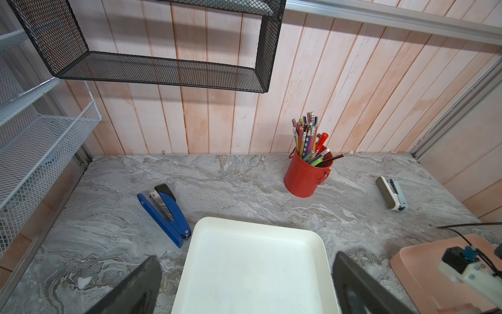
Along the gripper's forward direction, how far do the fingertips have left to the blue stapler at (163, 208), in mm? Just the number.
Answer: 239
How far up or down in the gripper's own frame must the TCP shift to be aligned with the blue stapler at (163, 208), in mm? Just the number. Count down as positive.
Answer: 175
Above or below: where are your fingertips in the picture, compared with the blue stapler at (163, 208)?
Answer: below
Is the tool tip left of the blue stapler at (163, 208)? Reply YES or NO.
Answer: NO
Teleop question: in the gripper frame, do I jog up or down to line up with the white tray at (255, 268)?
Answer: down
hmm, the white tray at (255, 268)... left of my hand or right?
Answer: right
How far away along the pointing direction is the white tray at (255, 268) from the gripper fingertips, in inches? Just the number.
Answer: 6.1
